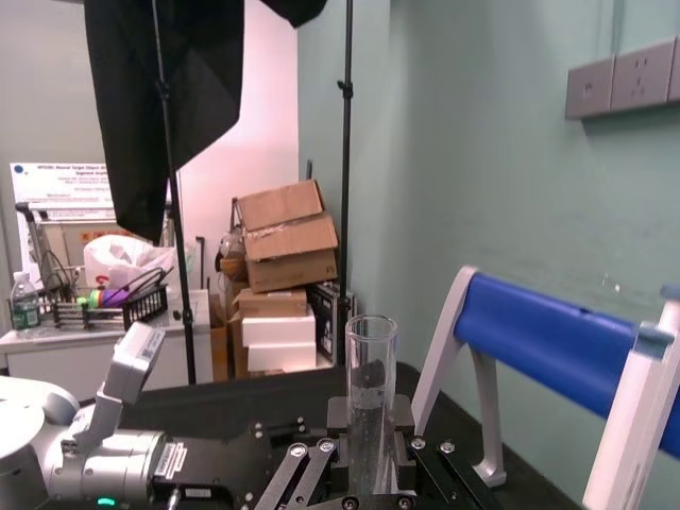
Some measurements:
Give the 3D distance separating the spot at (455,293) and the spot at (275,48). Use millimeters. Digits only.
2538
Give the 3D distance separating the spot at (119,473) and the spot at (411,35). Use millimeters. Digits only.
1359
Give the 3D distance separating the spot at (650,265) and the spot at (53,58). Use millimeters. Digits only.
2969
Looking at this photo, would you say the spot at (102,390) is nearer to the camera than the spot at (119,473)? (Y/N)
Y
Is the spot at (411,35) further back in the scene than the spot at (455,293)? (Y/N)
Y
